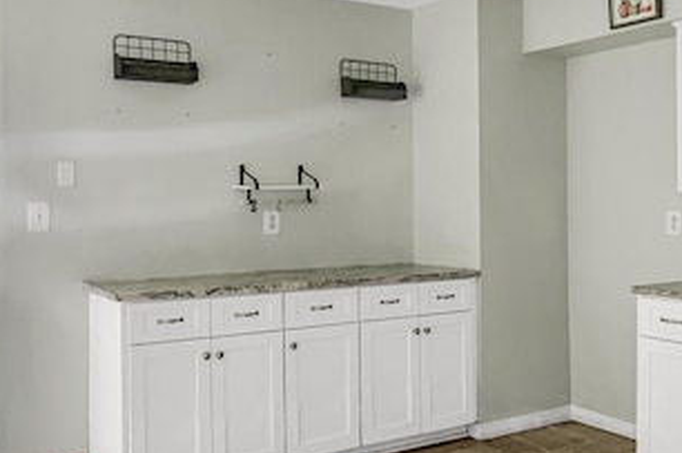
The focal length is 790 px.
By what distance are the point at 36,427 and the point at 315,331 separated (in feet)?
4.14

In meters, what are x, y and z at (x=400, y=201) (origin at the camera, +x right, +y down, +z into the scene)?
(0.33, -0.14, 4.42)

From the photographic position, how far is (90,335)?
3.49 m

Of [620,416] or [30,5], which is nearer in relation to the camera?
[30,5]

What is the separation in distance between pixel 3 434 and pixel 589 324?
296 cm

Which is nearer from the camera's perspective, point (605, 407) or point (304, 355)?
point (304, 355)

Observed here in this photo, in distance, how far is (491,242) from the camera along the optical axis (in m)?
4.06

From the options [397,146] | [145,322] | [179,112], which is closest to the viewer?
[145,322]

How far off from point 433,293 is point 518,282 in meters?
0.58

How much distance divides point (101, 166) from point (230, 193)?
25.2 inches

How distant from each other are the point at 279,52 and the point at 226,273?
1153 millimetres

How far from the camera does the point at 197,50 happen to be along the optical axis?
377 centimetres

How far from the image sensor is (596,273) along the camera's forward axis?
168 inches

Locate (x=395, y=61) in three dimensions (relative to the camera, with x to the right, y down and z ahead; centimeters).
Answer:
(30, -92, 439)

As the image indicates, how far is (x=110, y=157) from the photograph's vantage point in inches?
140

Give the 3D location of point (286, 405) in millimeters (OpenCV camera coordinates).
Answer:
(-238, 770, 3445)

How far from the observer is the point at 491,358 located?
13.4ft

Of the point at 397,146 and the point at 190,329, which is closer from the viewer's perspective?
the point at 190,329

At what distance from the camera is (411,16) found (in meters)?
4.45

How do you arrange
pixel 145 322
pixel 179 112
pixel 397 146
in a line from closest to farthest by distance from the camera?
pixel 145 322, pixel 179 112, pixel 397 146

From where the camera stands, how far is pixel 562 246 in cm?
438

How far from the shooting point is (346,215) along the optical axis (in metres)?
4.23

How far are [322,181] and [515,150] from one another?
103 cm
